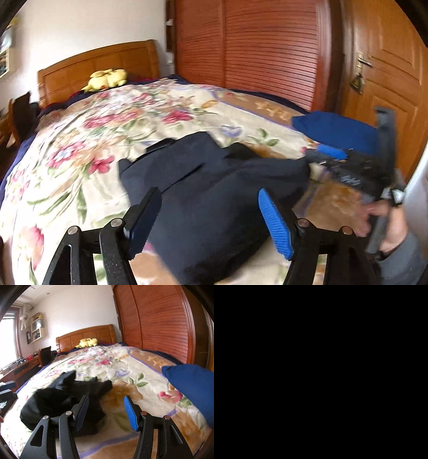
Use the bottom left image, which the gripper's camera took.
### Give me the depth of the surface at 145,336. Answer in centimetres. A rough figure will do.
The depth is 70 centimetres.

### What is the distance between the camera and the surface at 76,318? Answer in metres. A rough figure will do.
1.57 metres.

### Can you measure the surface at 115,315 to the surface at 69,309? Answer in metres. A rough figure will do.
The distance is about 1.20 metres.

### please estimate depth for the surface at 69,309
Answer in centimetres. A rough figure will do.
Somewhere near 142 centimetres.

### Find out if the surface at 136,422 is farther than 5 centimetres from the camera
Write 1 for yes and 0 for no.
1

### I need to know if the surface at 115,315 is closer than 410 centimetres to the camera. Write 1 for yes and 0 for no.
1

